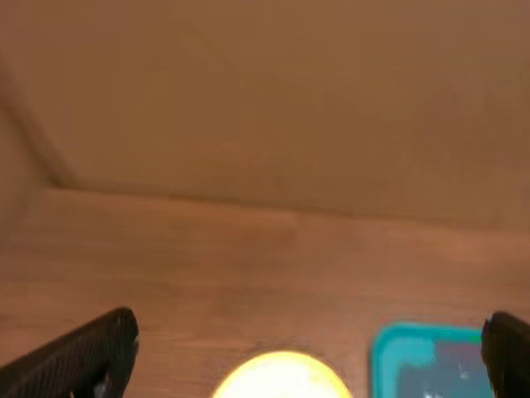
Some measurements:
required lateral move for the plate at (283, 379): Left
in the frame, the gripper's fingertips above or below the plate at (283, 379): Above
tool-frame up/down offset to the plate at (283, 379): Down 34 centimeters
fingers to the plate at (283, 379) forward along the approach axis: 24 centimeters
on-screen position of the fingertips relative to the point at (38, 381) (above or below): Above
